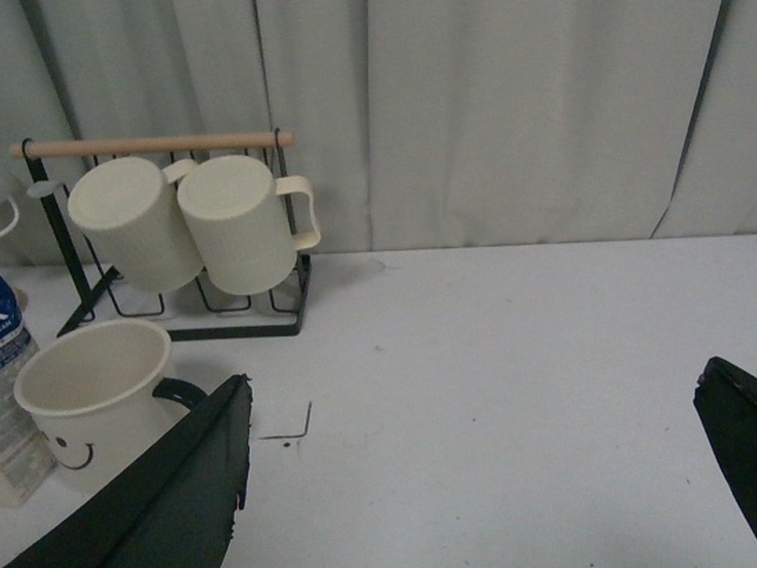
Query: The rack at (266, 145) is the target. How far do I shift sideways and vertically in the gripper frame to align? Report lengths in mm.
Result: 133 millimetres to the left and 88 millimetres down
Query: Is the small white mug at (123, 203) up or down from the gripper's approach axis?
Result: Down
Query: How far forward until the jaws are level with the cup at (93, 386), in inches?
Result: 8.9 inches
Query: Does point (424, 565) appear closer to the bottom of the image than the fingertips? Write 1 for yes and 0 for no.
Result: 1
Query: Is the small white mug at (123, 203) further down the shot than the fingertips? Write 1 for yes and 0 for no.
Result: 0
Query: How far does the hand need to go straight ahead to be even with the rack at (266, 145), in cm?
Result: 38.9 centimetres
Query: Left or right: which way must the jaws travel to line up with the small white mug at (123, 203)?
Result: Left
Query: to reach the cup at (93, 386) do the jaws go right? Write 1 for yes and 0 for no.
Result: 0
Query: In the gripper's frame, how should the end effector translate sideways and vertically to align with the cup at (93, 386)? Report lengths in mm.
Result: 242 millimetres to the left and 218 millimetres down
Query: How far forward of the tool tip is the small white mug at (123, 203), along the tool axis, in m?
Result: 0.306 metres
